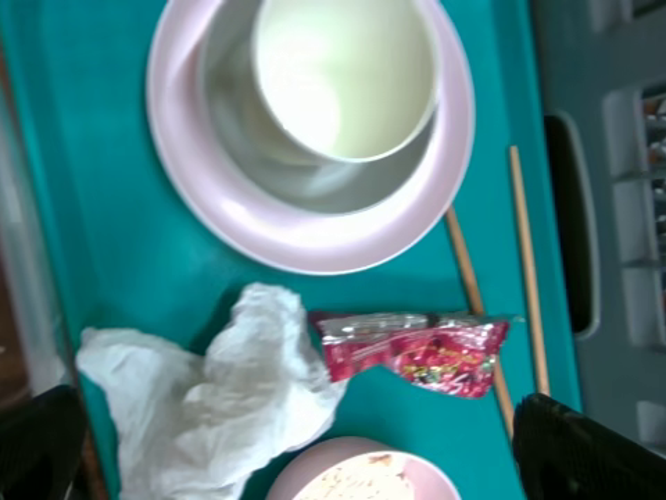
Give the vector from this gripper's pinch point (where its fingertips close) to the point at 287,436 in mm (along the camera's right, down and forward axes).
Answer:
(-14, 57, 122)

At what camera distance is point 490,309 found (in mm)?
314

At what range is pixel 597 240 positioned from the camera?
0.30 metres

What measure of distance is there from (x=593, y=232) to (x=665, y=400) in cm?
10.7

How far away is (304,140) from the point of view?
166mm

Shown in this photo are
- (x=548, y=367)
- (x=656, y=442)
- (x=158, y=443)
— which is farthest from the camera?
(x=548, y=367)

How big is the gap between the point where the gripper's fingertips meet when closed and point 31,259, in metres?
0.10

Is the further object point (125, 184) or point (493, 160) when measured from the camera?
point (493, 160)

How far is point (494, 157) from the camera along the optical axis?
0.31 m

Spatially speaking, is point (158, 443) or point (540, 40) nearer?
point (158, 443)

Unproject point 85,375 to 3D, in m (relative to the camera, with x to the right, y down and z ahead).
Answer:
(-0.122, 0.062, 0.213)

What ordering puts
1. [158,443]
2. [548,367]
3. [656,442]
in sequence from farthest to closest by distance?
[548,367] > [656,442] > [158,443]

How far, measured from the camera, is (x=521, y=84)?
1.015ft

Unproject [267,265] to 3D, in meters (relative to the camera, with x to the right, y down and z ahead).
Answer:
(-0.038, 0.009, 0.258)

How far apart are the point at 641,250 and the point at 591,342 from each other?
73mm

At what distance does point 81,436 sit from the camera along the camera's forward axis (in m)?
0.09

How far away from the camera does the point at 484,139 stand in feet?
1.02

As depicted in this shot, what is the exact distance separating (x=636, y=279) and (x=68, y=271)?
0.32m

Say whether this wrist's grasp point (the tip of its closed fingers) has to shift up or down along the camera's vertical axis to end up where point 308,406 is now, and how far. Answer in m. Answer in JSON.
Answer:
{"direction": "down", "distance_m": 0.044}

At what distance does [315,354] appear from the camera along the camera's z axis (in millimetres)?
243

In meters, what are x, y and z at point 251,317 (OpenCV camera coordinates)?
(-0.041, 0.033, 0.223)

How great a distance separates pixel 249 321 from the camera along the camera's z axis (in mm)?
221

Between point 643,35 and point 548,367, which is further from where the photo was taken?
point 548,367

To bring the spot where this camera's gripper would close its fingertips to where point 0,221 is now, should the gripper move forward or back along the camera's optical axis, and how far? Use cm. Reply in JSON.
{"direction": "forward", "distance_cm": 3.6}

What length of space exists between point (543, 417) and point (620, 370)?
0.854 ft

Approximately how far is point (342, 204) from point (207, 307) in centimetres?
9.4

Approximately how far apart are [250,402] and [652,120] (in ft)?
0.86
